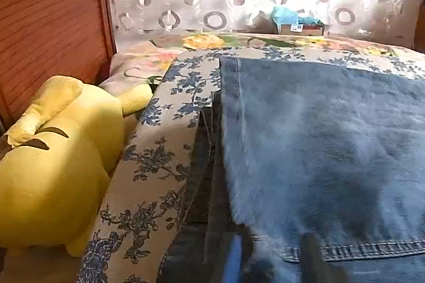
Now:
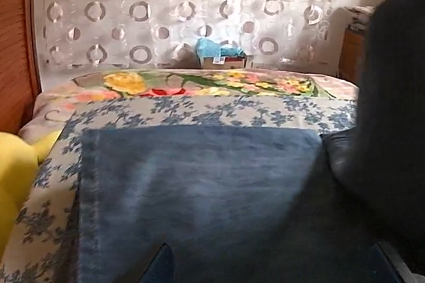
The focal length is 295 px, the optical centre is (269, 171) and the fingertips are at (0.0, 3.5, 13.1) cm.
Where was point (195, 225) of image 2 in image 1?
[358, 159]
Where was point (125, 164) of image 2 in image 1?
[273, 90]
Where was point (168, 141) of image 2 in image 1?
[314, 77]
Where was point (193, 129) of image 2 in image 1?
[337, 68]
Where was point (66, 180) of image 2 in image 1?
[181, 118]
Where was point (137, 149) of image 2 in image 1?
[284, 79]
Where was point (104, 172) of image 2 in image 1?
[250, 93]
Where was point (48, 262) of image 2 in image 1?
[170, 200]
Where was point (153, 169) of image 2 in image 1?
[302, 100]
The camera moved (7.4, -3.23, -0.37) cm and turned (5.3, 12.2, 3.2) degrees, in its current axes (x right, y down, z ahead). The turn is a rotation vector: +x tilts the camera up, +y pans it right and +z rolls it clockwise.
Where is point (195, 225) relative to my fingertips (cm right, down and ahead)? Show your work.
Same point in image 1: (358, 159)
Lens distortion: small
With the camera's turn undone = (358, 159) rotated by (-5.3, -12.2, -3.2) degrees = (293, 183)
Shift in x = 293 - 195 = 98 px
Pixels from centre = 293 - 269 = 24 px
Depth = (focal length * move right - pixels from centre * move ahead) / shift = (295 * 7.4 - 24 * (-0.37)) / 98 = (2183 - (-8.88)) / 98 = 2191.88 / 98 = 22.4 cm
Right of the camera ~ -5.8 cm
Down from the camera ~ 4.3 cm
Offset = (right, down, depth) - fingertips = (-5.8, 4.3, 22.4) - (0.0, 3.5, 13.1) = (-5.8, 0.8, 9.3) cm
If I closed now, would that point be between the fingertips? no
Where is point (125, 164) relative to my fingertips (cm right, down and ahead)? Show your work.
Same point in image 1: (273, 90)
Lens distortion: too large to triangulate
Estimated depth ~ 23.1 cm
Right of the camera ~ -12.3 cm
Down from the camera ~ -0.5 cm
Offset = (right, down, depth) - fingertips = (-12.3, -0.5, 23.1) - (0.0, 3.5, 13.1) = (-12.3, -4.0, 10.0) cm
If I closed now, would that point be between the fingertips? no
